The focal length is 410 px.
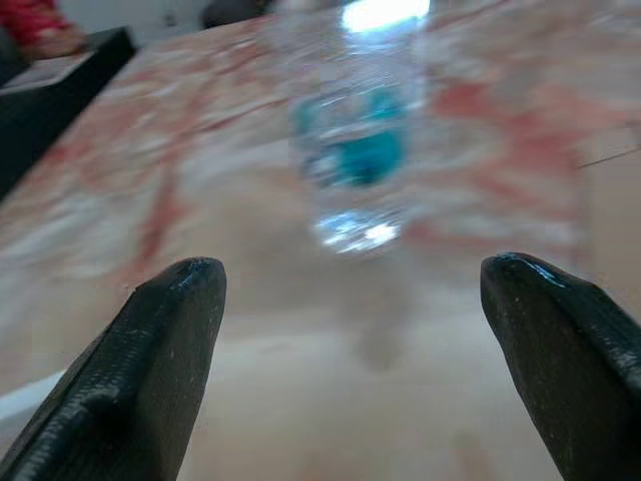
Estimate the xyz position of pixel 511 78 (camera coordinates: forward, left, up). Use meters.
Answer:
(0.311, -0.143, 0.122)

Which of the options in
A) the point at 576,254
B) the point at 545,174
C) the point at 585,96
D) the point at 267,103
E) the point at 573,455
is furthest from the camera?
the point at 267,103

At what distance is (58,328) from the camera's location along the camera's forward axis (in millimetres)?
203

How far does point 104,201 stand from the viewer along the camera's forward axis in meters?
0.290

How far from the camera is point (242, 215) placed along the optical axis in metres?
0.242

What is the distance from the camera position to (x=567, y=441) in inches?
2.74

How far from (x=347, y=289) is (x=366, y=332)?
25 millimetres

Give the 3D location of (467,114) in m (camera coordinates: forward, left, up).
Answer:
(0.281, -0.099, 0.085)

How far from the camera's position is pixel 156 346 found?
0.062 m

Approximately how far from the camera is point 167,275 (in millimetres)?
83

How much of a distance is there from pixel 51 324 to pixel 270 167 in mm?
155

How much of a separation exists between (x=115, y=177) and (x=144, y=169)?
24 millimetres

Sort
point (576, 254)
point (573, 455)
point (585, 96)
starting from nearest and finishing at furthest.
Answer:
point (573, 455)
point (576, 254)
point (585, 96)

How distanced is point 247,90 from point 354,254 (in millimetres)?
261

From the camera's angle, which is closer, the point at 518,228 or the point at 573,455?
the point at 573,455

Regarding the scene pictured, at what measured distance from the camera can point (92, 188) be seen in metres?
0.308

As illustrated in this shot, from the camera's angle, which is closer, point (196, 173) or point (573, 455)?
point (573, 455)

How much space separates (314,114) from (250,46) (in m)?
0.405

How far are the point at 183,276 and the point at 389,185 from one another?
0.123 meters

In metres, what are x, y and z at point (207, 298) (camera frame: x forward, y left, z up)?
(0.090, 0.026, -0.013)

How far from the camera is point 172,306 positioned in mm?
71

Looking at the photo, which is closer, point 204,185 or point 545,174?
point 545,174

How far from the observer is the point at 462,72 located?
13.14 inches
